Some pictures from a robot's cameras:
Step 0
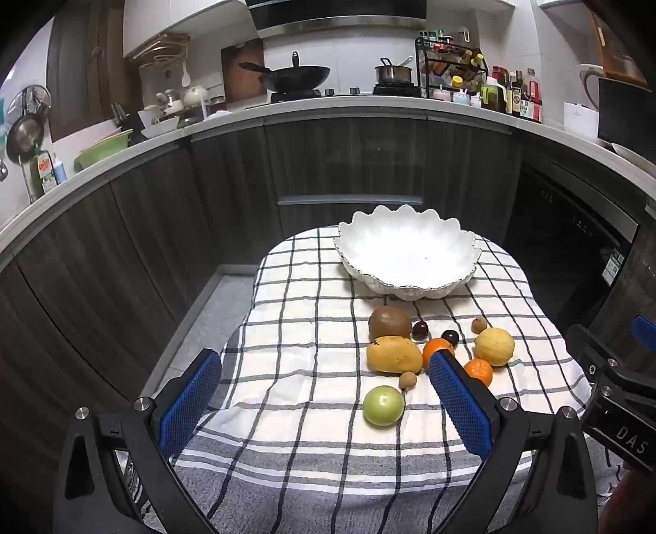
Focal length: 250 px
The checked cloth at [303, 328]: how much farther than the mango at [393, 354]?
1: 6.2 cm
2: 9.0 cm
2: 9.0 cm
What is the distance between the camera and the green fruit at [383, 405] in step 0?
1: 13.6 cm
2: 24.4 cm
2: 24.4 cm
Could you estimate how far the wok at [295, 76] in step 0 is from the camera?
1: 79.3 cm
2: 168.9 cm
1: 79.3 cm
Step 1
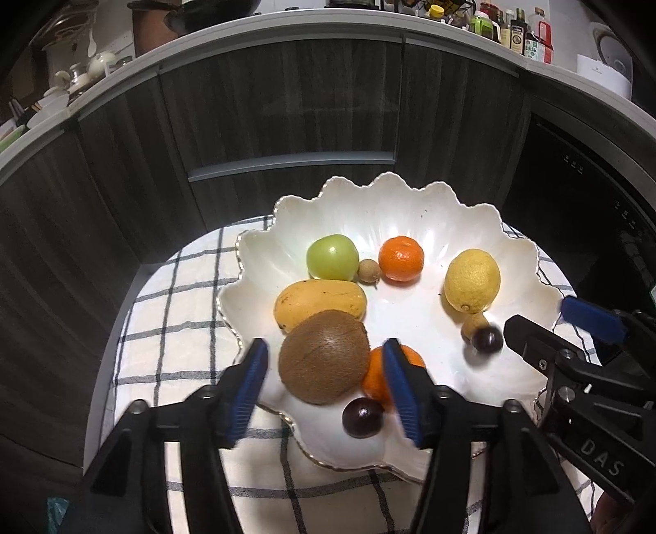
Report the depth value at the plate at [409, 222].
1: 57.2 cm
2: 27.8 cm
2: 27.8 cm
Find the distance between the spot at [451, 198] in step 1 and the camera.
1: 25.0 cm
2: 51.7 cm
1: 25.0 cm
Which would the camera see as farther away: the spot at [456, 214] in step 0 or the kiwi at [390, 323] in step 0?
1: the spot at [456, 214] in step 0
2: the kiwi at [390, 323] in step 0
1: the spot at [456, 214] in step 0
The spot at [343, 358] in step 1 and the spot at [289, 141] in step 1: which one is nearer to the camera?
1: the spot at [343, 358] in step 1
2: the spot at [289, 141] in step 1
1: the spot at [343, 358] in step 1
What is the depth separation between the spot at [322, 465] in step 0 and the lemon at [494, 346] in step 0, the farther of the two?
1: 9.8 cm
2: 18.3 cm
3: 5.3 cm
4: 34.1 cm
3: 5.3 cm
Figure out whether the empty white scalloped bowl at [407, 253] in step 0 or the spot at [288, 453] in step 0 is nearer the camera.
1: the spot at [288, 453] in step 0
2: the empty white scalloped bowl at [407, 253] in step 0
1: the spot at [288, 453] in step 0
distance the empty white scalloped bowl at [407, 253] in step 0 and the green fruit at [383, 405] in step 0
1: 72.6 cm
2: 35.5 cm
2: 35.5 cm
